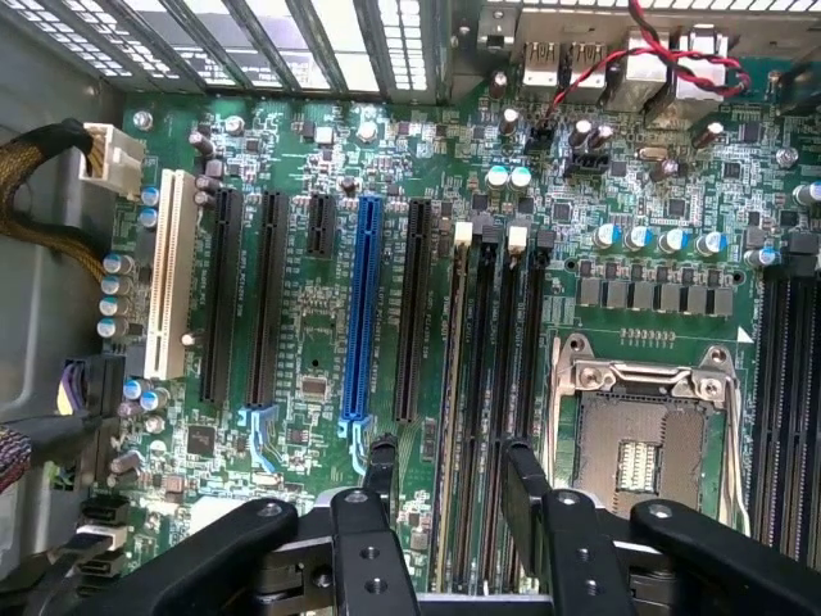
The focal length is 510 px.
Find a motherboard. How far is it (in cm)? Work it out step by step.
Location: (457, 279)
Edge pixels: (101, 333), (757, 342)
Span in the image = sqrt((757 - 101)^2 + (342 - 333)^2) = 656 px
Actual span: about 26.9 cm
Depth = focal length * actual span / span in the image = 510 * 26.9 / 656 = 20.9 cm
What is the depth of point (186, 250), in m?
0.211
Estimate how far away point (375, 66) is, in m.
0.183
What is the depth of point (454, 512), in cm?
20.5
